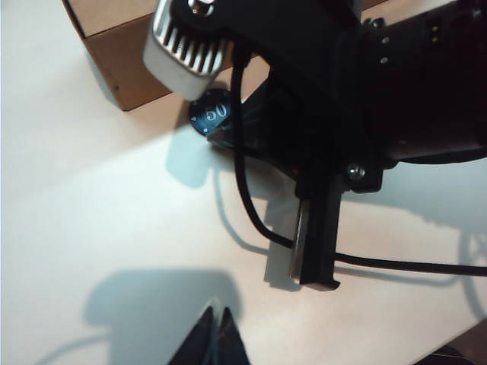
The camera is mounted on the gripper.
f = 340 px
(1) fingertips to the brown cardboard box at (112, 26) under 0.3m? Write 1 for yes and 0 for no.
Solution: 1
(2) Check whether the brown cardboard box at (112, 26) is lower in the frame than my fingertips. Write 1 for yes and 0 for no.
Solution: 0
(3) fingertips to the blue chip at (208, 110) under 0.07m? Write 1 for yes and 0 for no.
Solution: 0
